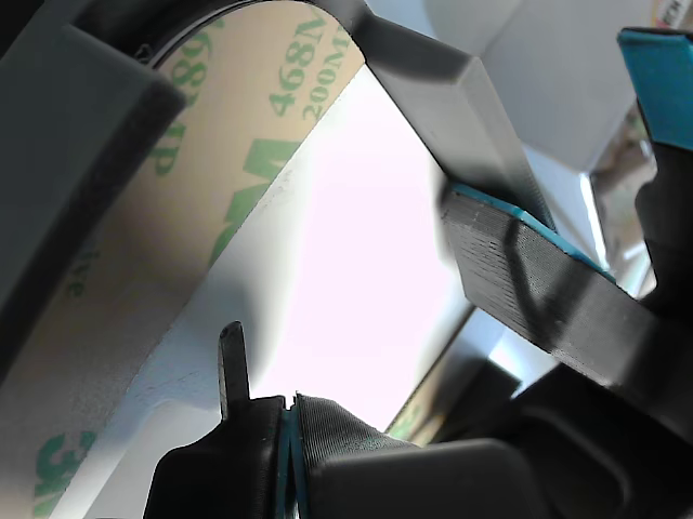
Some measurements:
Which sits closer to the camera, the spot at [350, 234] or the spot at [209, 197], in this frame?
The spot at [209, 197].
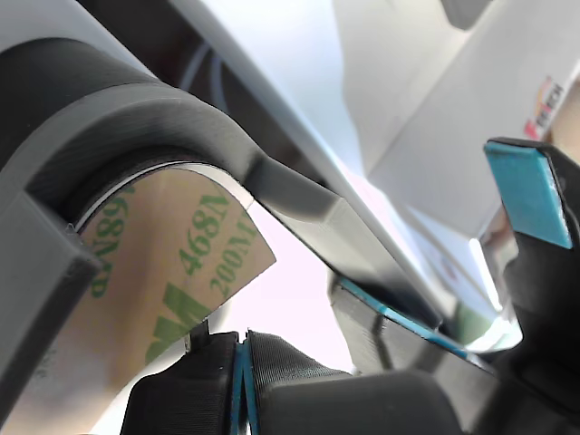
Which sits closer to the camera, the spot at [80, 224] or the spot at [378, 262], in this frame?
The spot at [80, 224].
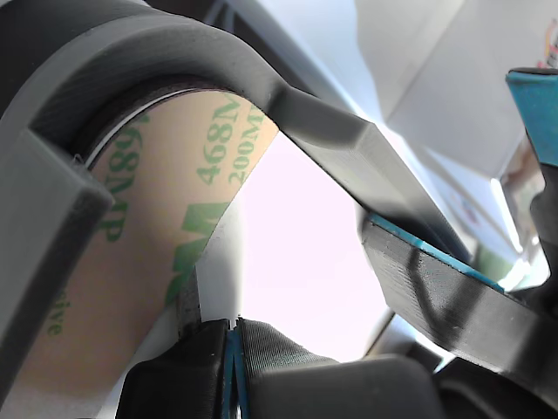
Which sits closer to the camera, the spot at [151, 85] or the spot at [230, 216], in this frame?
The spot at [151, 85].
